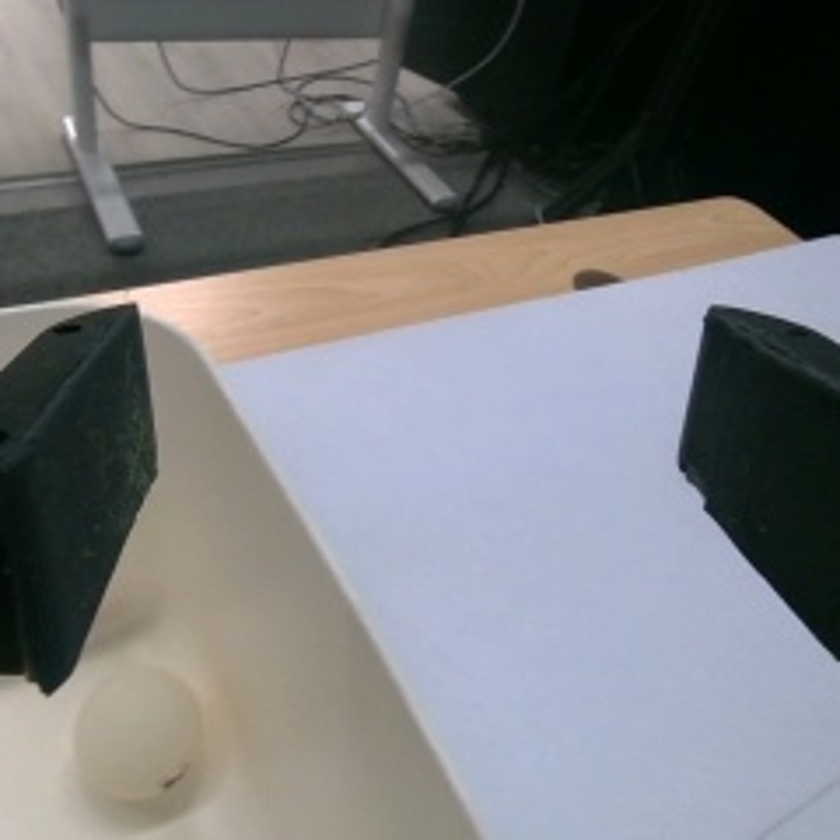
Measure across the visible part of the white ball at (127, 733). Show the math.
Physical size ~ 4.2 cm
Edge pixels: (75, 733), (201, 733)
Size in the image = 201 - 75 = 126 px
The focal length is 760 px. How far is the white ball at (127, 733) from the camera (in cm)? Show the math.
Depth = focal length * physical size / size in the image = 760 * 4.2 / 126 = 25.3 cm
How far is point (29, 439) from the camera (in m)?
0.075
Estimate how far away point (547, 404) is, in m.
0.433
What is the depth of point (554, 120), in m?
1.923
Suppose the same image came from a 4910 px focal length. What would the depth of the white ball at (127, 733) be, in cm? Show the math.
Depth = focal length * physical size / size in the image = 4910 * 4.2 / 126 = 163.7 cm
